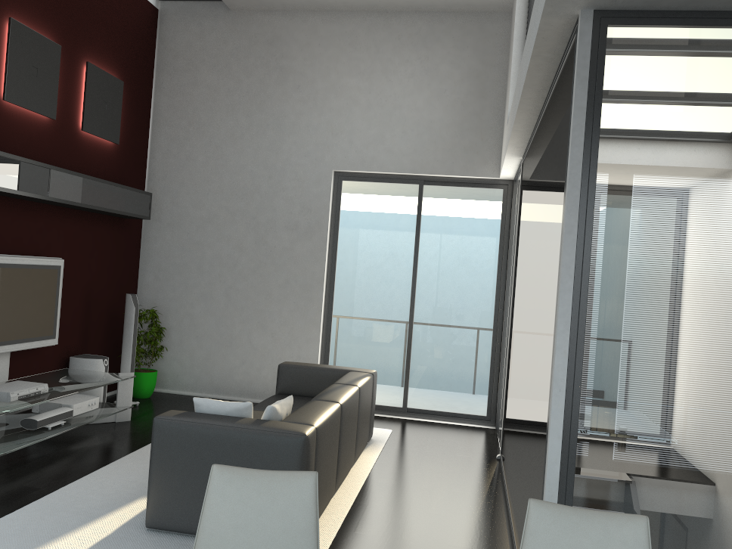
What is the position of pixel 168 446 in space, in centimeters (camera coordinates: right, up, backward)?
(-111, -97, -376)

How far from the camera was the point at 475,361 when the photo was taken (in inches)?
292

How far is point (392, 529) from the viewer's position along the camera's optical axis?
4139 millimetres

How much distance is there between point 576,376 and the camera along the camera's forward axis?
2.73 meters

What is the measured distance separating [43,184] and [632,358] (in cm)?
488

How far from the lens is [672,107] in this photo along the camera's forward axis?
2.69 m

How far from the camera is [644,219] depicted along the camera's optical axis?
2704 mm

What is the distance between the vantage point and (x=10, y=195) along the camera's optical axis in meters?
5.43

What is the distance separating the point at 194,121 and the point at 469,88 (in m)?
3.18

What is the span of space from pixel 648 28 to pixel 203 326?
241 inches

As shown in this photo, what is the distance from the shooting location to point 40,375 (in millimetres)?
6015

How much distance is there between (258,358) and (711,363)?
5675mm

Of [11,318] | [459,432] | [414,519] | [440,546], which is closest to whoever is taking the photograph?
[440,546]

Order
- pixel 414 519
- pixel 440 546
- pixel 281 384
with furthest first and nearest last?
1. pixel 281 384
2. pixel 414 519
3. pixel 440 546

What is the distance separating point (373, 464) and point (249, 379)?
261cm

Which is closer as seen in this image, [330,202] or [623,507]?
[623,507]

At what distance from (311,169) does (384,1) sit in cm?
197

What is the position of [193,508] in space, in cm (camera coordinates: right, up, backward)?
(-97, -131, -374)

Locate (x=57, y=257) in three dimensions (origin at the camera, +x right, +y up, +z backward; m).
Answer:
(-2.93, 0.16, -6.33)

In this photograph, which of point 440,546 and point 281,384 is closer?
point 440,546

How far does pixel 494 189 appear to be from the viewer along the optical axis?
24.3 feet

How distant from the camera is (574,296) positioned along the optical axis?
2.74 meters

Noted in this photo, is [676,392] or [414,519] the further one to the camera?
[414,519]
